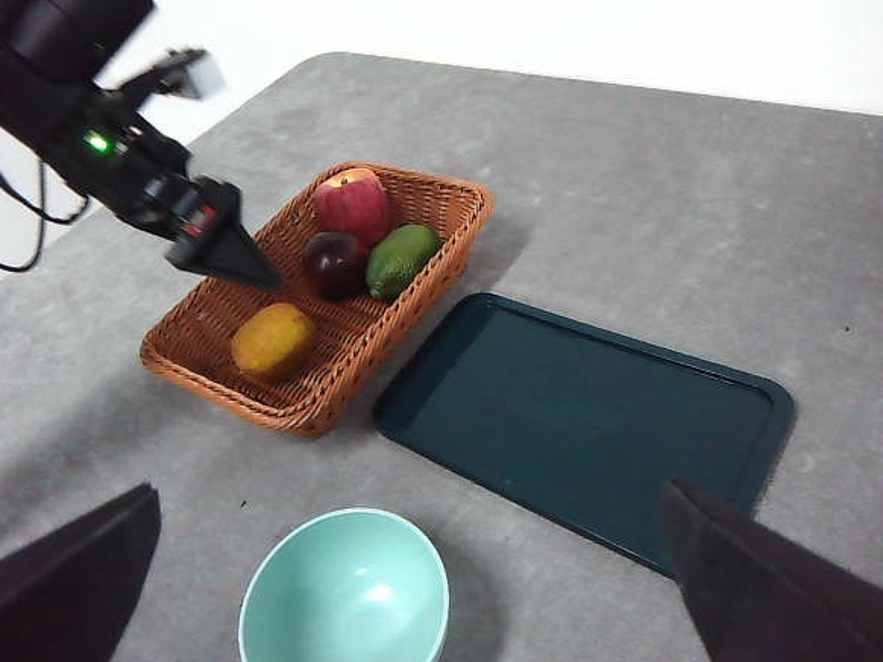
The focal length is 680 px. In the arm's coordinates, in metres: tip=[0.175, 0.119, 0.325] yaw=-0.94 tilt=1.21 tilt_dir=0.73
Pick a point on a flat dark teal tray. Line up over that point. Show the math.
Flat dark teal tray: at (584, 422)
Going straight down, the gripper lands: below the image
Offset right in the image ≈ 0.055 m
Offset up in the image ≈ 0.248 m
Image right, in the arm's axes = (cos(yaw), sin(yaw)) = (cos(-0.94), sin(-0.94)) = (0.590, -0.808)
Image up, in the arm's axes = (-sin(yaw), cos(yaw)) = (0.808, 0.590)
Move = offset right × image right + offset up × image up = 0.055 × (0.590, -0.808) + 0.248 × (0.808, 0.590) = (0.233, 0.102) m
Goal = tip + move = (0.175, 0.119) + (0.233, 0.102) = (0.408, 0.221) m
Length of the move = √(0.233² + 0.102²) = 0.254 m
Lined up to begin with (within 0.02 m)? 0.254 ≥ 0.02, so no
